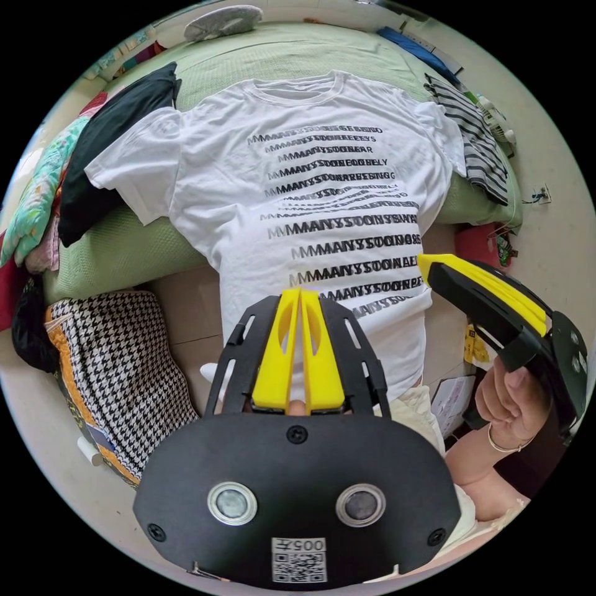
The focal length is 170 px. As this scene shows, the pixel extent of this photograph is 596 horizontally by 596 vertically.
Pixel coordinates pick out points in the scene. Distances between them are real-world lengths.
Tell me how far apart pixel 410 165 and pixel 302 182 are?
0.868 ft

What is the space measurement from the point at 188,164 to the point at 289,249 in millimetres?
274

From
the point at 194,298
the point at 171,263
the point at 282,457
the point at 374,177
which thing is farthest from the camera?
the point at 194,298

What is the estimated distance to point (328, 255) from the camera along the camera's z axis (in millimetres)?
232

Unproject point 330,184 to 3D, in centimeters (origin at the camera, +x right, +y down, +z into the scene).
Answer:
(5.5, -22.0, 27.8)

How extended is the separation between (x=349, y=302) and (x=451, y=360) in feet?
5.065

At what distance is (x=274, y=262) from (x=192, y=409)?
1.066 meters

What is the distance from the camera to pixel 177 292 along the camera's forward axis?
77.4cm

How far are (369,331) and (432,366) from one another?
1.322 m

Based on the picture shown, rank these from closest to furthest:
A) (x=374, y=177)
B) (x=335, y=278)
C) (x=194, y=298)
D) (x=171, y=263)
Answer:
1. (x=335, y=278)
2. (x=374, y=177)
3. (x=171, y=263)
4. (x=194, y=298)

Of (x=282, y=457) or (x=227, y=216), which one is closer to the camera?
(x=282, y=457)

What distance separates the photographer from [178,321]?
0.792 metres

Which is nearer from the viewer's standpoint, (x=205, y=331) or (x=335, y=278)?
(x=335, y=278)

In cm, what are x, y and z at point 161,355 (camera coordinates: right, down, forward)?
(-70.3, 26.8, 68.6)

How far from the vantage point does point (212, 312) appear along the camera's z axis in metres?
0.811

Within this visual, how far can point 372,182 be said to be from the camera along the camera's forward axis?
285mm

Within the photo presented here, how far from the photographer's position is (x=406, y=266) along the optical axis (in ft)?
0.773

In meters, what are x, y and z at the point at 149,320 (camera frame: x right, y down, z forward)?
(-0.702, 0.083, 0.624)

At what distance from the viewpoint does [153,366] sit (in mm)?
593

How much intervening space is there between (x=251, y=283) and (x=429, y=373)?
4.870ft

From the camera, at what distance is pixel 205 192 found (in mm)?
258

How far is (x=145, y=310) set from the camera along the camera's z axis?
610 mm

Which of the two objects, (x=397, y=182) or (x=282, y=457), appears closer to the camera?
(x=282, y=457)
